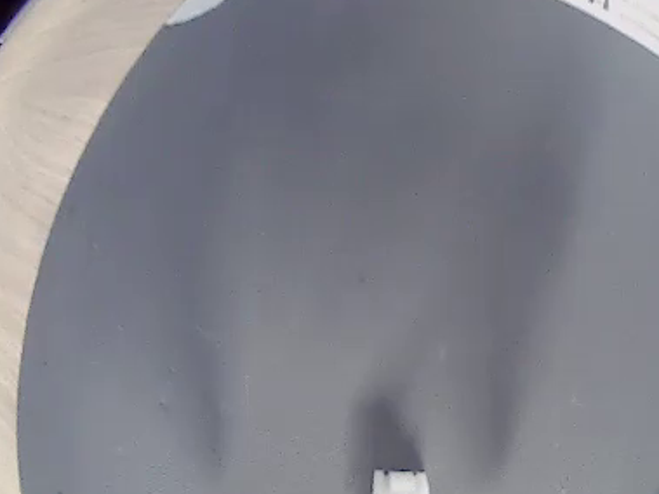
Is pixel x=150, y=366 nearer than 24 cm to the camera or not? Yes
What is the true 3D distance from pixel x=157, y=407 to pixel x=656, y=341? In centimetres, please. 12.8 cm
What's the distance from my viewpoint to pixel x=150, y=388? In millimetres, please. 110 mm
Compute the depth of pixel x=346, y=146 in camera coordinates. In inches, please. 4.6 in
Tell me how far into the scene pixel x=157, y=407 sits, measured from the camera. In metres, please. 0.109 m
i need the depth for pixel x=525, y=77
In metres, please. 0.116 m
